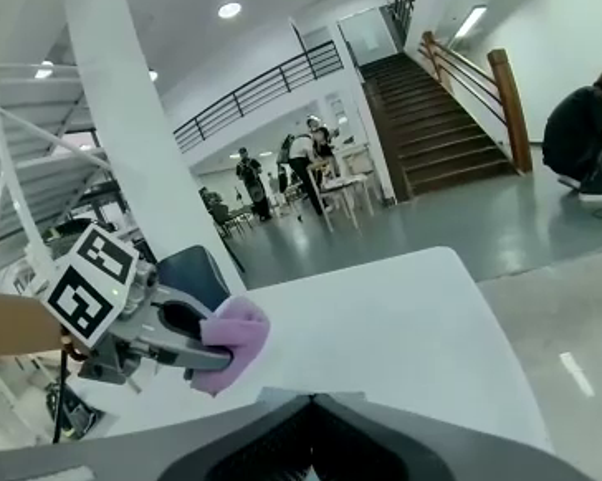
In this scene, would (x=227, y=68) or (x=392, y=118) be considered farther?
(x=227, y=68)

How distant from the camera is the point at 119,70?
905 millimetres

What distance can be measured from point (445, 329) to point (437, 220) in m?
1.72

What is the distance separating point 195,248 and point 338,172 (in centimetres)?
253.8

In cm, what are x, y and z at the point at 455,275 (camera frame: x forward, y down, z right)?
(39.6, 5.7, 27.5)

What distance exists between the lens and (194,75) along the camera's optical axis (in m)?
6.02

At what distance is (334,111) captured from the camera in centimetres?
563.2

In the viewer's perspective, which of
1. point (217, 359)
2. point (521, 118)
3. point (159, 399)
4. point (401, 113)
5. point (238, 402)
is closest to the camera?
point (217, 359)

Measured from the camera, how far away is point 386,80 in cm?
447.0

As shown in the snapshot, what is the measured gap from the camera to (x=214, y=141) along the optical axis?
6.44 metres

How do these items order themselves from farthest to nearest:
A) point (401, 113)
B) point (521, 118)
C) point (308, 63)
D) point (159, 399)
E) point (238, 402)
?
1. point (308, 63)
2. point (401, 113)
3. point (521, 118)
4. point (159, 399)
5. point (238, 402)

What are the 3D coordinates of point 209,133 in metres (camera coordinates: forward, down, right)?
(6.480, -2.953, -2.490)

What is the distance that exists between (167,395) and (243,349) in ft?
0.98

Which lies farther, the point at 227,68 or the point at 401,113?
the point at 227,68

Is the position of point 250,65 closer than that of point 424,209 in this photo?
No

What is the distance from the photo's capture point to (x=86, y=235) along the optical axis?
0.20 metres

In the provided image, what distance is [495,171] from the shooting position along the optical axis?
2.27 m

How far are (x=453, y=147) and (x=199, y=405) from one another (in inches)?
133.59

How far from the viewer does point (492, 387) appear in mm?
186

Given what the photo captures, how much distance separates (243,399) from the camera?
0.32 metres

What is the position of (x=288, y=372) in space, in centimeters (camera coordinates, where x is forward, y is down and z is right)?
(34.4, 19.8, -2.0)

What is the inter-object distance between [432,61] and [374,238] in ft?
12.52

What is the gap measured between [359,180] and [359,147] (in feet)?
2.81
